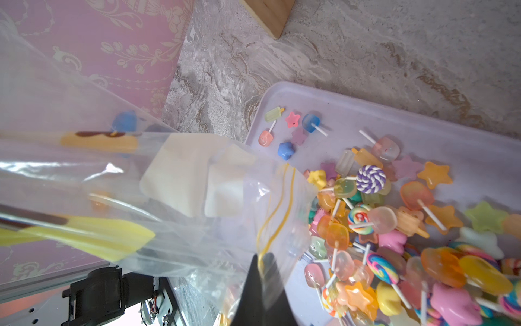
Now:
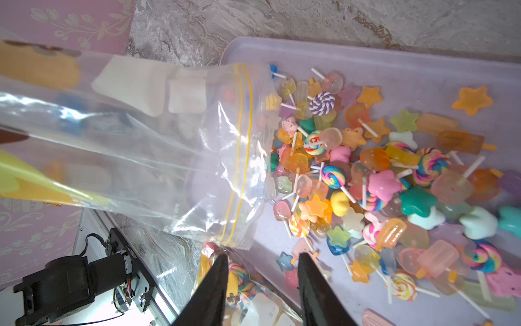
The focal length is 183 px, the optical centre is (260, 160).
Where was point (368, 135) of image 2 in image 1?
[431, 222]
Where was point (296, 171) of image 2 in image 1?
[334, 244]
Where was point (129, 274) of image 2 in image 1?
[156, 290]
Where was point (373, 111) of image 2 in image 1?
[439, 192]
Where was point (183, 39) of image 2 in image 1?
[225, 73]
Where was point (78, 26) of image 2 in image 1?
[136, 55]
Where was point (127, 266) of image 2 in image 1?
[155, 283]
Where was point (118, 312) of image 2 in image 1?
[143, 323]
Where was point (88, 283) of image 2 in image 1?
[121, 295]
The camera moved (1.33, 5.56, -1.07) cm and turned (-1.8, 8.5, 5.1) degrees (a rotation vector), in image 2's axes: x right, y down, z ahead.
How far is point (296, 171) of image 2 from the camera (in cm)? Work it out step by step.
Match in image 1: (334, 244)
Lens distortion: small, but non-square pixels can throw off triangulation
Estimated depth ≈ 20.4 cm
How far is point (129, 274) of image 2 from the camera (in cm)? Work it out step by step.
Match in image 1: (156, 290)
Lens distortion: small, but non-square pixels can throw off triangulation
Estimated depth ≈ 40.1 cm
